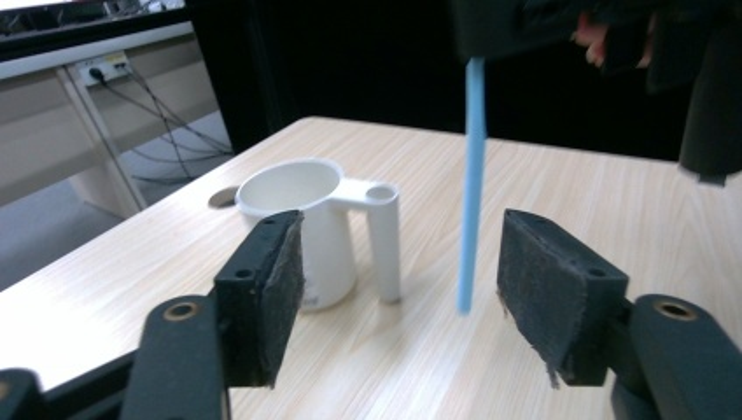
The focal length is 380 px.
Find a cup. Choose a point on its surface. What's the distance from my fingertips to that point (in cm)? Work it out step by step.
Where the fingertips would meet: at (403, 235), depth: about 11.4 cm
Cup: at (305, 184), depth: about 30.2 cm
Forward = object depth - fingertip depth = 30.2 - 11.4 = 18.8 cm
Right of the fingertips: about -6.2 cm
Down from the fingertips: about -2.8 cm
Distance = sqrt(forward^2 + right^2 + down^2) = sqrt(18.8^2 + (-6.2)^2 + (-2.8)^2) = 20.0 cm
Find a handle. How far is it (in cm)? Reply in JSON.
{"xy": [366, 196], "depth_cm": 24.2}
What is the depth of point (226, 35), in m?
1.27
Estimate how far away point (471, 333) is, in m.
0.26
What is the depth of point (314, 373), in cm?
25.1
